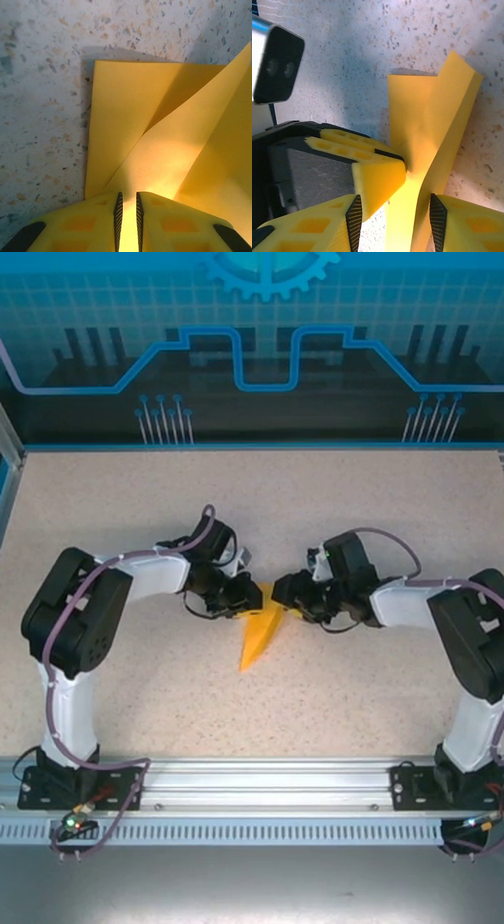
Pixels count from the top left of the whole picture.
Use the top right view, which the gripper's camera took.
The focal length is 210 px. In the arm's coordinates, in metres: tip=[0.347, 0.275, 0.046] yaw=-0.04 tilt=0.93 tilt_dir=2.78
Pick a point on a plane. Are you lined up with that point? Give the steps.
Plane: pixel (426, 120)
Going straight down, the gripper lands at: (425, 191)
Gap right in the picture ≈ -0.012 m
Gap up in the picture ≈ 0.033 m
Picture right, in the arm's axes = (cos(yaw), sin(yaw)) = (cos(-0.04), sin(-0.04)) = (0.999, -0.040)
Picture up, in the arm's axes = (-sin(yaw), cos(yaw)) = (0.040, 0.999)
Move = gap right × picture right + gap up × picture up = -0.012 × (0.999, -0.040) + 0.033 × (0.040, 0.999) = (-0.011, 0.033) m
Target = tip + move = (0.347, 0.275) + (-0.011, 0.033) = (0.336, 0.308) m
Distance to move = √((-0.011)² + 0.033²) = 0.035 m
Lined up (within 0.02 m)? 0.035 ≥ 0.02, so no
